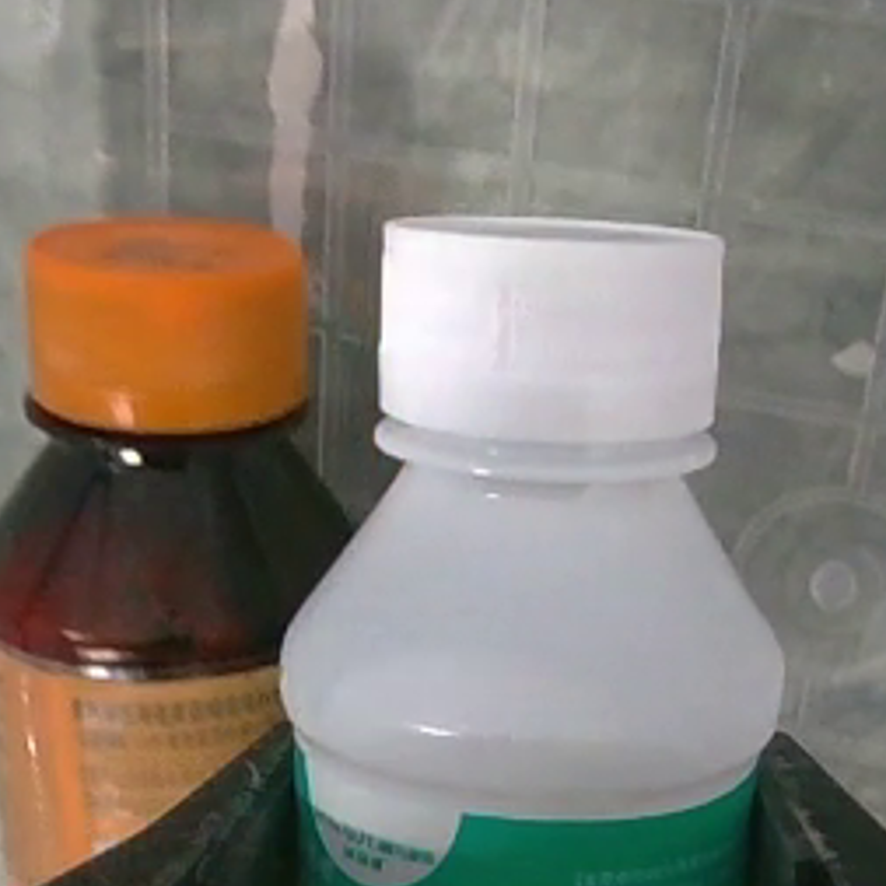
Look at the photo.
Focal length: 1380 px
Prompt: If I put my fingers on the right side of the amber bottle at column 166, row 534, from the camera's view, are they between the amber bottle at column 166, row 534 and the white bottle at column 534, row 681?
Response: Yes.

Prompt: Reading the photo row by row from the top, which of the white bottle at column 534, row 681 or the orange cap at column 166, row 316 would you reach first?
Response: The orange cap.

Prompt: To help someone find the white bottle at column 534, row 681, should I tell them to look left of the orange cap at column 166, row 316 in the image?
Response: No.

